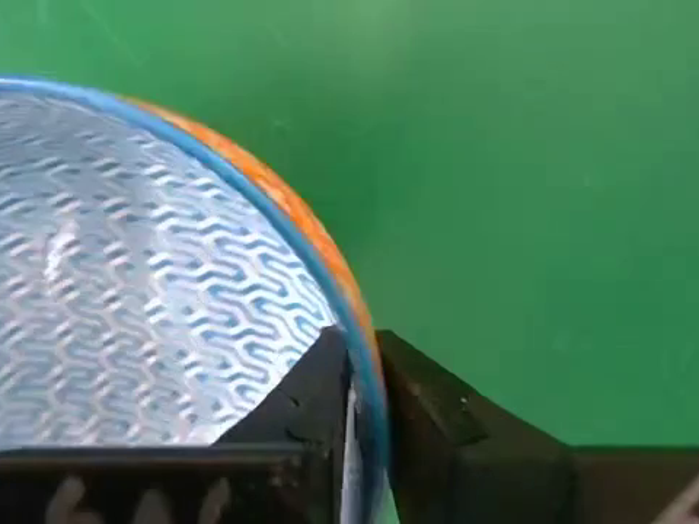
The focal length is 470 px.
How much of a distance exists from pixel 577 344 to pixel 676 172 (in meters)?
0.068

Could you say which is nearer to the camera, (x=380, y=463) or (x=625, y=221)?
(x=380, y=463)

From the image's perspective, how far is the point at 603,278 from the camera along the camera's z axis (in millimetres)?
174

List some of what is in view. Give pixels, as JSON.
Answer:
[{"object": "orange bowl", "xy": [303, 217]}]

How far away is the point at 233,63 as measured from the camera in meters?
0.129

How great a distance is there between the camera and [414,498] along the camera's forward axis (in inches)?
2.83

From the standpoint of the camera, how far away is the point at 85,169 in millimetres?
116

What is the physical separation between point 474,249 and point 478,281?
0.040ft

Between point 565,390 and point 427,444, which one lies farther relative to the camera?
point 565,390

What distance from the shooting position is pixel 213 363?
0.130 m

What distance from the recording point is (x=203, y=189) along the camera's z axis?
0.118m

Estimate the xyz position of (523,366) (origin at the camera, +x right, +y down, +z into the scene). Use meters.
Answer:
(0.065, 0.039, 0.181)

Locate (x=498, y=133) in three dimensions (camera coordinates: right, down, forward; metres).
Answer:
(0.046, -0.040, 0.148)

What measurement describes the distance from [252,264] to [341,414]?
62 mm

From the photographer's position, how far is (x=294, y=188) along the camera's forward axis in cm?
14.3

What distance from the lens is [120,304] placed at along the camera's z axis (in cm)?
12.8

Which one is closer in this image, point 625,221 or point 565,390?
point 625,221

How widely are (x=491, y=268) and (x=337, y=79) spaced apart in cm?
8.1
